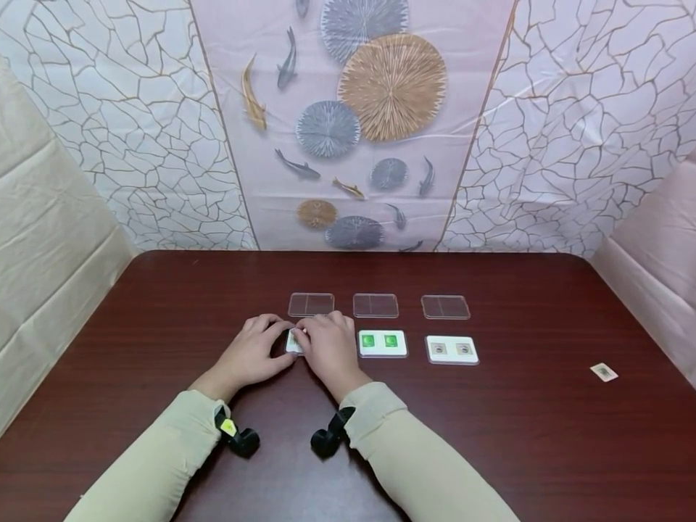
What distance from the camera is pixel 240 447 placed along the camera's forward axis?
0.442 meters

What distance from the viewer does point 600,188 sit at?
2.020ft

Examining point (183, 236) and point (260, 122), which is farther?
point (183, 236)

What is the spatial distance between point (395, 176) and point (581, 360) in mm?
457

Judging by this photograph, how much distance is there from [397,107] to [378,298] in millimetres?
368

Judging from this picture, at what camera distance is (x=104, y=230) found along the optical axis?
0.678m

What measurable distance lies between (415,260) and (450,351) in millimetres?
261

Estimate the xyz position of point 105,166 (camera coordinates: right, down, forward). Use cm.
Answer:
(-42.3, -18.3, 60.6)

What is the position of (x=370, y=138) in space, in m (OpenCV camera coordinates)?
(0.036, -0.214, 0.551)

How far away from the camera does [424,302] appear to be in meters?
0.670

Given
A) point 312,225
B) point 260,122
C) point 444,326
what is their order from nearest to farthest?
point 260,122 → point 444,326 → point 312,225

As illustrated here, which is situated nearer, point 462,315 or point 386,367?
point 386,367

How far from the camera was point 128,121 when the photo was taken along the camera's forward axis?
0.542 metres

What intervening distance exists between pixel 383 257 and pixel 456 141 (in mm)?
323

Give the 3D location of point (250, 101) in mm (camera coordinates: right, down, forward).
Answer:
(-143, -258, 509)

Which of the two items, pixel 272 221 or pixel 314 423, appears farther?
pixel 272 221

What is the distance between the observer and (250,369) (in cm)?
50.1

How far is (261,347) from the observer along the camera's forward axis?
0.532 meters

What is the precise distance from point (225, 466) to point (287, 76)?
0.578 metres

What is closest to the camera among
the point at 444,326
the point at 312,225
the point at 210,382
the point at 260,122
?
the point at 210,382

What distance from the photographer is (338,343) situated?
0.520 metres

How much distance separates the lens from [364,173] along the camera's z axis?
1.969 feet

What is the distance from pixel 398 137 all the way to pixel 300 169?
0.173 metres
